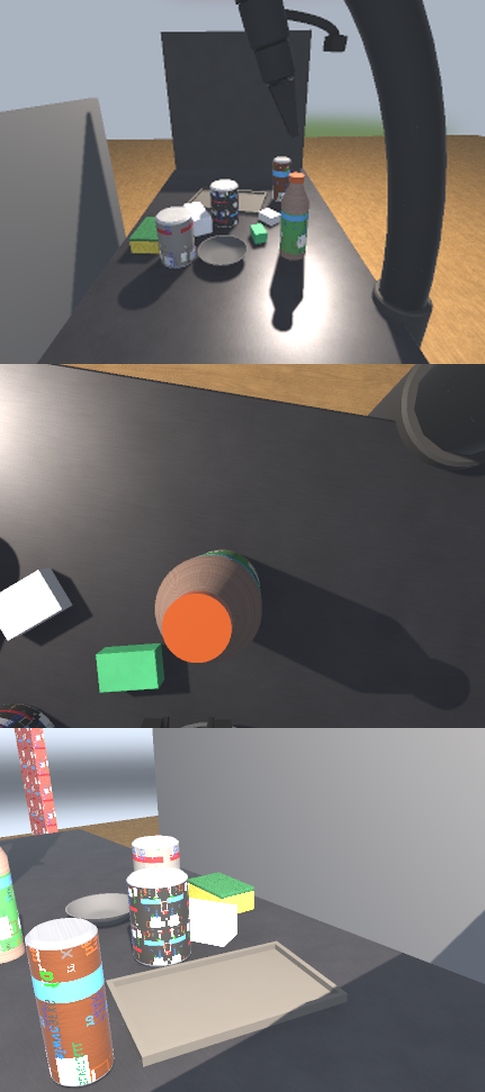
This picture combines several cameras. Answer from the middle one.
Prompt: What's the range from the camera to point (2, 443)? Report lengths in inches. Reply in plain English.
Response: Measured from the camera, point (2, 443) is 16.0 inches away.

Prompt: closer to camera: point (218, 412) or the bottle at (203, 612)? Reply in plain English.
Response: Measured from the camera, the closer of point (218, 412) and the bottle at (203, 612) is the bottle at (203, 612).

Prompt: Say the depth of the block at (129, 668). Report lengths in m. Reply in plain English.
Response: The camera is separated from the block at (129, 668) by 0.382 metres.

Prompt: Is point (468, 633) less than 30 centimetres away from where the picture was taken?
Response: no

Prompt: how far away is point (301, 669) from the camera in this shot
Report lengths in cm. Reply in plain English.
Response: Relative to the camera, point (301, 669) sits at a depth of 40.5 centimetres.

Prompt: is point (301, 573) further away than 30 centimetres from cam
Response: yes

